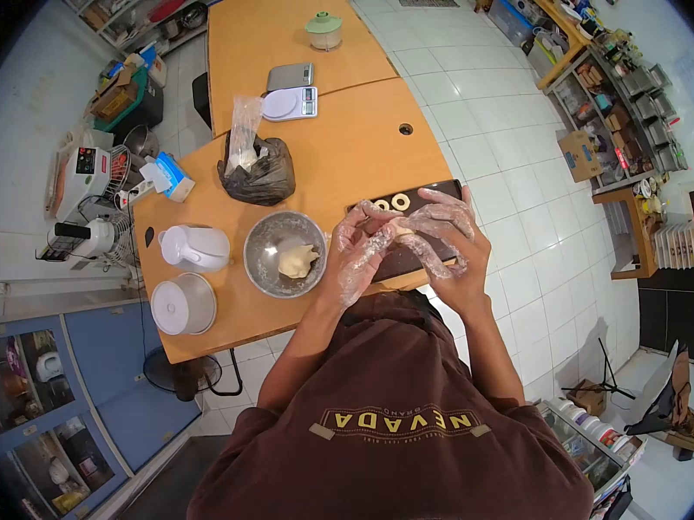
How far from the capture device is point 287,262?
0.753 meters

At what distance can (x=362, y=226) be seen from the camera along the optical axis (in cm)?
33.6

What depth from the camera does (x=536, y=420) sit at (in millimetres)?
244

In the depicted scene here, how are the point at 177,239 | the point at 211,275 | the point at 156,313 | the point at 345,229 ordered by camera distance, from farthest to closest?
the point at 211,275 > the point at 156,313 > the point at 177,239 > the point at 345,229

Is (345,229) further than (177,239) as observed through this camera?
No

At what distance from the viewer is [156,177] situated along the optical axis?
724 mm

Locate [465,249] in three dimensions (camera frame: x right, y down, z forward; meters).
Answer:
(0.120, -0.011, 0.252)

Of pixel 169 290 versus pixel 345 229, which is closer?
pixel 345 229

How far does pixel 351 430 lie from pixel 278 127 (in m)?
0.886

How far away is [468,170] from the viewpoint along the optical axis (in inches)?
58.26

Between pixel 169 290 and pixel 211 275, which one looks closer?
pixel 169 290

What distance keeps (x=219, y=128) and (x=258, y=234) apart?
0.475 metres

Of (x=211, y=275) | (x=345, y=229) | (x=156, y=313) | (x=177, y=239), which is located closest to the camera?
(x=345, y=229)

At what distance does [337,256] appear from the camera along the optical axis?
0.319 meters

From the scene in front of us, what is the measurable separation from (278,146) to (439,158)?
1.643 feet

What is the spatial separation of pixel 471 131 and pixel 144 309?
2.230 metres

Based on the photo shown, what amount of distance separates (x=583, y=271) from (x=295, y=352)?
6.698 ft

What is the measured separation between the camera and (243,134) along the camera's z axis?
74.1 cm

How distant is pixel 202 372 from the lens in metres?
1.320

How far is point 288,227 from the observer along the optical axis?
2.577 feet

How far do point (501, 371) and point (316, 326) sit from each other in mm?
273

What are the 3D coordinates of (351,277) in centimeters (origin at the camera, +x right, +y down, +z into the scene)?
(0.5, 2.0, 30.4)

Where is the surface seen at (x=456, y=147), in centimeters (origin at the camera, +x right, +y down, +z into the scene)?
(68.8, -72.0, 149.0)
